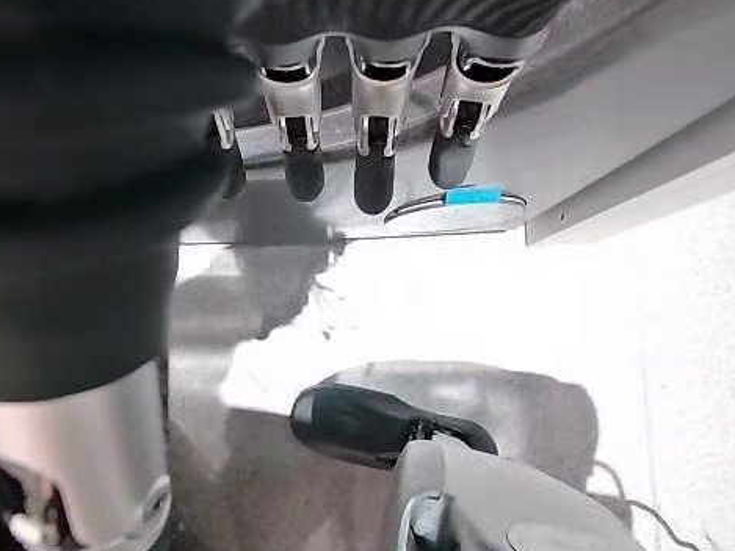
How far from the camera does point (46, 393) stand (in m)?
0.064

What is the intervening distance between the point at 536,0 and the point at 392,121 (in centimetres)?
6.8

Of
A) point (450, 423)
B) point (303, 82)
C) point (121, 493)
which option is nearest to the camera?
point (121, 493)

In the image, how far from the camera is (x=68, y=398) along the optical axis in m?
0.069

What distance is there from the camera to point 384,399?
20.27 inches

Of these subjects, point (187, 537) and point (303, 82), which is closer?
point (303, 82)

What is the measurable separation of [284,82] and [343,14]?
5.7 cm

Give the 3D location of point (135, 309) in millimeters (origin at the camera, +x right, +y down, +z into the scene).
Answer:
(-32, 5, 66)

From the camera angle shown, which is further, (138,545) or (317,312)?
(317,312)

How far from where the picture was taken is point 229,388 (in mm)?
574

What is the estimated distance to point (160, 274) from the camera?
0.221 ft

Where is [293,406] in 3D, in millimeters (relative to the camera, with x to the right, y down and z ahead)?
(-82, 146, 536)

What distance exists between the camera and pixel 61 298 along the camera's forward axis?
2.24 inches

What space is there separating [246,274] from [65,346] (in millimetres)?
536

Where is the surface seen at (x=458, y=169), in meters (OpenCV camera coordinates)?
(0.029, -0.035, 0.172)

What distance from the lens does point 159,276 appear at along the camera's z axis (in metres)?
0.067

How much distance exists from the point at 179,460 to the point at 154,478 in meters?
0.538

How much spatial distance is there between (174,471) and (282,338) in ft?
0.705

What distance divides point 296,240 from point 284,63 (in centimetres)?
45.3

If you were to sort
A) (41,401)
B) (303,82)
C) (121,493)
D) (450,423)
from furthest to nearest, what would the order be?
(450,423)
(303,82)
(121,493)
(41,401)

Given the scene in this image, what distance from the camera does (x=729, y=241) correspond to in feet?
1.849

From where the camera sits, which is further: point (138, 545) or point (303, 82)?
point (303, 82)

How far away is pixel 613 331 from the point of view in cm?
56.5
